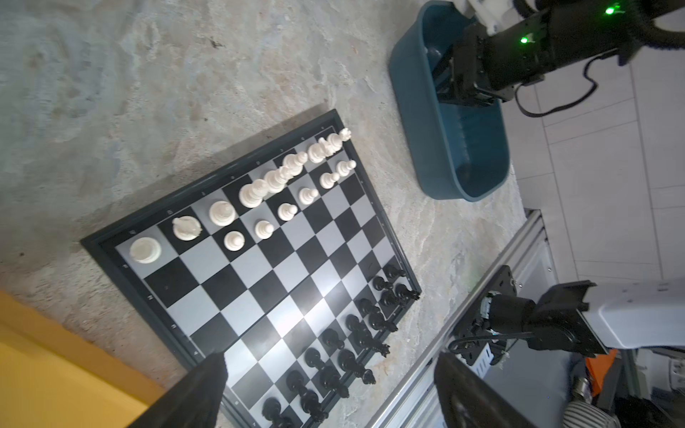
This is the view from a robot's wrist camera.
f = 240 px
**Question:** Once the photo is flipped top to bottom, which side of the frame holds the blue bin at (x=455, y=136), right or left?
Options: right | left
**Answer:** right

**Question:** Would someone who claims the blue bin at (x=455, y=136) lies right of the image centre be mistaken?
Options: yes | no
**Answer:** no

